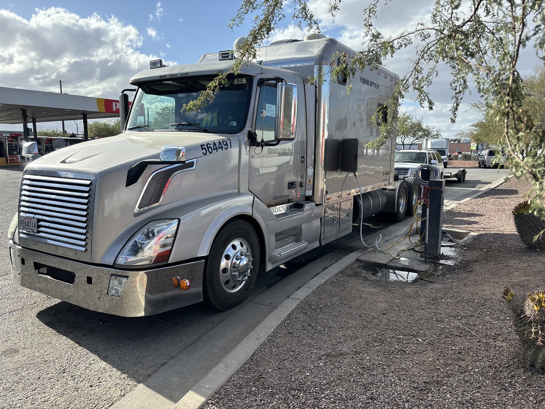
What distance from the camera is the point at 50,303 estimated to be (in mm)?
4590

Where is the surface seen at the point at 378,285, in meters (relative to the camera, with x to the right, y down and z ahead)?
(1.38, 1.05, 5.20)

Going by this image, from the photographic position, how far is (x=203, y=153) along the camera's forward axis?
4086 millimetres

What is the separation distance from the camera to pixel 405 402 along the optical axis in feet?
8.86

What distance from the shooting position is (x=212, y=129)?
15.0 ft

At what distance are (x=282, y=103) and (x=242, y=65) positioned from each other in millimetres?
609

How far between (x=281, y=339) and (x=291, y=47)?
13.7 ft

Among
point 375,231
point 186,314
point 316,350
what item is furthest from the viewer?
point 375,231

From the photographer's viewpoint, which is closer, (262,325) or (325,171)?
(262,325)

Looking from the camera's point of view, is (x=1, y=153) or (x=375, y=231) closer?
(x=375, y=231)

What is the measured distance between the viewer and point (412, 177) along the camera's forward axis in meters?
10.7

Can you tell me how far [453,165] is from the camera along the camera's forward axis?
4353 centimetres

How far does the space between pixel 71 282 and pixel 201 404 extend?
1768mm

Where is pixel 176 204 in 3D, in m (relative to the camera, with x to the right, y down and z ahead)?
(-0.92, 0.00, 3.85)

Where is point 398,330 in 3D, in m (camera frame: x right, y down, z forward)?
(1.19, 1.19, 3.80)

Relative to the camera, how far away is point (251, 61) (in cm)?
472

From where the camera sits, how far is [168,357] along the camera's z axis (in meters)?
3.53

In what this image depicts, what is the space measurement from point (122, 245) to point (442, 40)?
3.07 metres

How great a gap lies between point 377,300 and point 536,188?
108 inches

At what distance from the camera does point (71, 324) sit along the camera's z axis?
4.09 metres

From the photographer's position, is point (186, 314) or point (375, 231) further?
point (375, 231)

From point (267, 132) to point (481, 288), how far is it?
3208 mm

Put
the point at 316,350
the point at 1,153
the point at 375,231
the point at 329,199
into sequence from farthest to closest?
the point at 1,153, the point at 375,231, the point at 329,199, the point at 316,350
